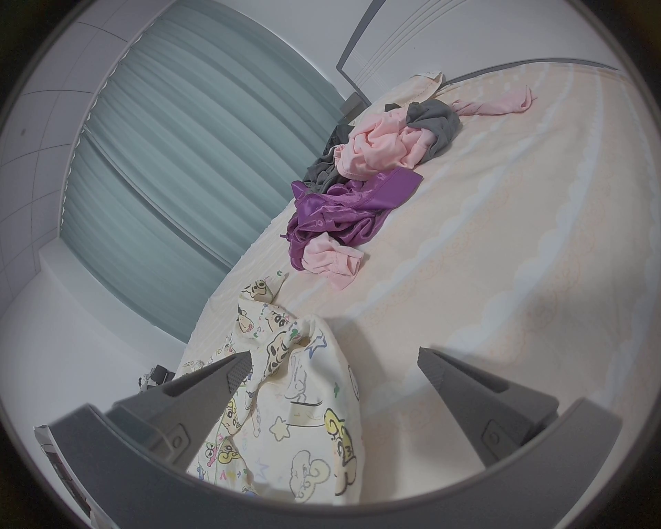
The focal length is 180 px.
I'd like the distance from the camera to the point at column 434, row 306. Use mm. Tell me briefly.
109 mm.
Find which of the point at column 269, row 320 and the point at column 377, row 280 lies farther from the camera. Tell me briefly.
The point at column 269, row 320 is further.
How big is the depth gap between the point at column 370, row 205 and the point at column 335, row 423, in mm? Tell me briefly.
by 135 mm
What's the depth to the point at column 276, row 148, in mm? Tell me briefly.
Depth: 1184 mm.
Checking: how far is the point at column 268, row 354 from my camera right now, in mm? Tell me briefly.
Looks like 164 mm.
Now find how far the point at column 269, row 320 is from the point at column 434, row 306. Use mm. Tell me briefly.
Around 202 mm, point to point.
